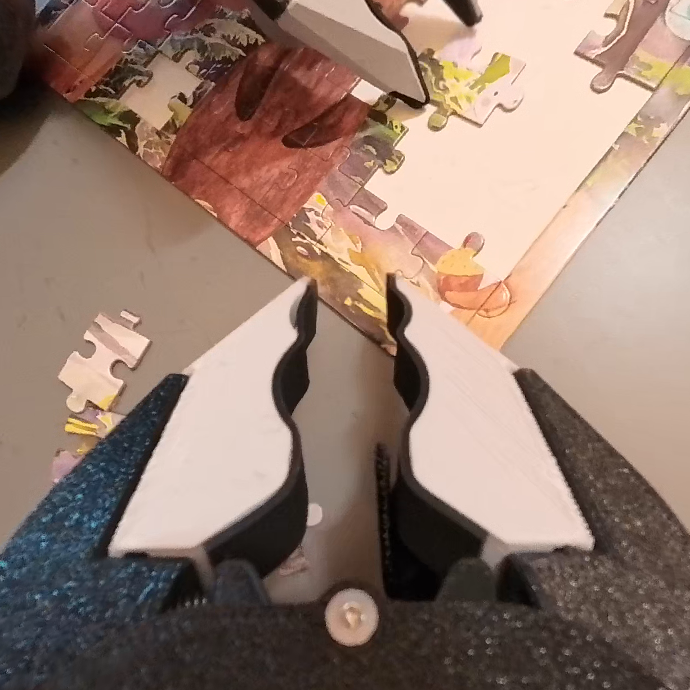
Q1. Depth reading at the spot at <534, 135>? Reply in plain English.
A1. The spot at <534, 135> appears at a camera distance of 6.8 inches.

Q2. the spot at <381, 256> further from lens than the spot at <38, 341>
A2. No.

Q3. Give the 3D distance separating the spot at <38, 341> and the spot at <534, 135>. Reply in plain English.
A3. A straight line from the spot at <38, 341> to the spot at <534, 135> would be 9.1 inches long.

